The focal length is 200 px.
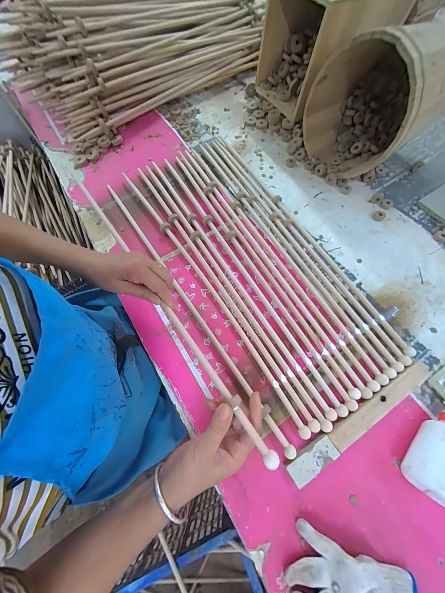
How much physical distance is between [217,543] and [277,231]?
0.749 meters

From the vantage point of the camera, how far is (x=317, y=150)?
1.691 ft

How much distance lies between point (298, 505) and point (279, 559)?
0.224ft

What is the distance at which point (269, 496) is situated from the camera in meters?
0.299

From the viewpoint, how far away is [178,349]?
14.96 inches

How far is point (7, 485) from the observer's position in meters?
0.150

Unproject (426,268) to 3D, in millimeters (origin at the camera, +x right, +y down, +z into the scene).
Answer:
(438, -61, 422)

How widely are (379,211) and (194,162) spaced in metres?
0.487

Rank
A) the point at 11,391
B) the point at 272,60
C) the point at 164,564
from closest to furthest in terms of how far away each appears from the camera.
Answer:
the point at 11,391 → the point at 164,564 → the point at 272,60

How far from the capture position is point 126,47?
532mm

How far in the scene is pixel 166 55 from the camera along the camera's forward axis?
545mm

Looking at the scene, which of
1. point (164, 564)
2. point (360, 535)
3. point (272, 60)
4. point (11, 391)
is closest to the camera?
point (11, 391)

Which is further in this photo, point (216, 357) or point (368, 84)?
point (368, 84)

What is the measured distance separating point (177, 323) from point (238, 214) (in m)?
0.316

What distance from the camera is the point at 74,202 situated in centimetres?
50.0

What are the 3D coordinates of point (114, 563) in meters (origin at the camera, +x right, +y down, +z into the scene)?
(-0.120, 0.295, 0.218)

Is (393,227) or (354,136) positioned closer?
(393,227)

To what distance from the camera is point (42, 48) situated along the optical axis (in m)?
0.515

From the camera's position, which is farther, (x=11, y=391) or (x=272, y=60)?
(x=272, y=60)

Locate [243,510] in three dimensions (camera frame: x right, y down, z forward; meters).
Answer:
(0.032, 0.321, 0.296)

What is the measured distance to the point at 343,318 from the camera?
388 millimetres

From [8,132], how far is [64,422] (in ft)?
3.962

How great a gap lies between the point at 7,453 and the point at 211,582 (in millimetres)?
1015
